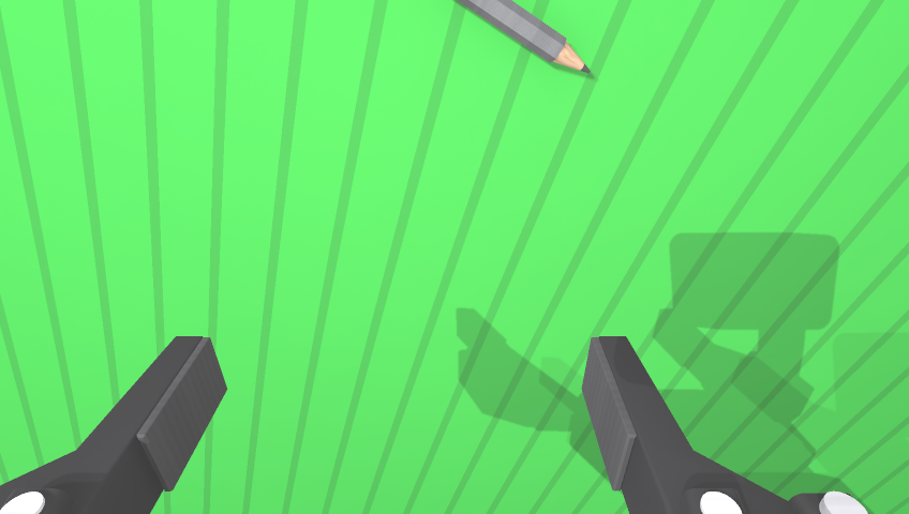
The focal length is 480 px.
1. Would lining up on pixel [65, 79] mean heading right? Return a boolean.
False
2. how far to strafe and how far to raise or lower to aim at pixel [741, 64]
98 millimetres right and 41 millimetres up.
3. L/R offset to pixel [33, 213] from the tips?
Roughly 151 millimetres left.
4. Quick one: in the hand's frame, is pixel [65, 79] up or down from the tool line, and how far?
That's 35 millimetres up, gripper frame.
